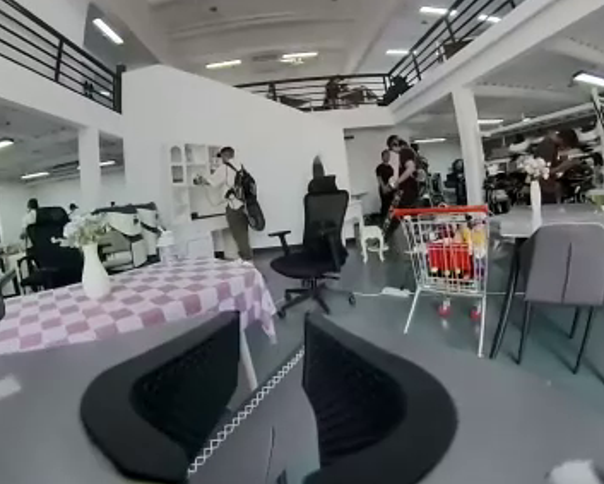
Of the pair the point at 286,344 and the point at 491,185, the one farther out is the point at 491,185.
From the point at 375,353 to the point at 491,185 it is four hundred thirty-seven centimetres.
Depth comparison of the point at 375,353 and the point at 88,154: the farther is the point at 88,154.
Along the camera's viewing axis, the point at 146,141 is three hundred thirty-six centimetres out.
The point at 397,101 sits four hundred eighty-two centimetres from the camera.
The photo places the point at 165,303 at a depth of seventy-seven centimetres.
Straight-line distance, the point at 165,303 to the point at 397,101: five hundred sixty-nine centimetres.
